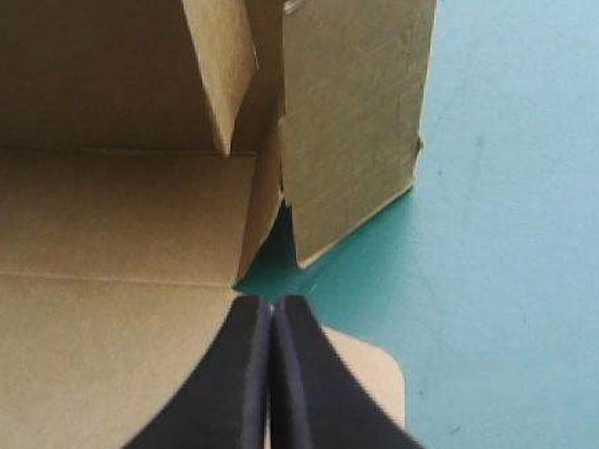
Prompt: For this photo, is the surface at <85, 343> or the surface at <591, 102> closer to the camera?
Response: the surface at <85, 343>

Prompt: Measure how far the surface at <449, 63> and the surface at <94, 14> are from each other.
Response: 26.0 cm

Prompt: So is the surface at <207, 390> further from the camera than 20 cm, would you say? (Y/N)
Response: N

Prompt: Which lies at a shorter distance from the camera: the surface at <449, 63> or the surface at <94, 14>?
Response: the surface at <94, 14>

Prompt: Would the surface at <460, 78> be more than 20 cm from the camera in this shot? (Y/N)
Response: Y

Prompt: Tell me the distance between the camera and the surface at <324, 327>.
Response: 37.5 cm

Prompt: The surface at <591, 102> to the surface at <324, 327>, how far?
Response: 24.3 cm

